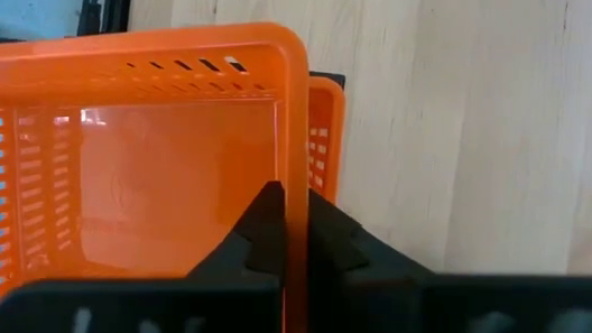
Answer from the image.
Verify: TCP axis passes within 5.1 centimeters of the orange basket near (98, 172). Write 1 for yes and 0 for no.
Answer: 0
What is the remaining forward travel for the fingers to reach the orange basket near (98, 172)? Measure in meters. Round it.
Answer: 0.10 meters.
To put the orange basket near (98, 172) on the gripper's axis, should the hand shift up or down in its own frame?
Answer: Down.
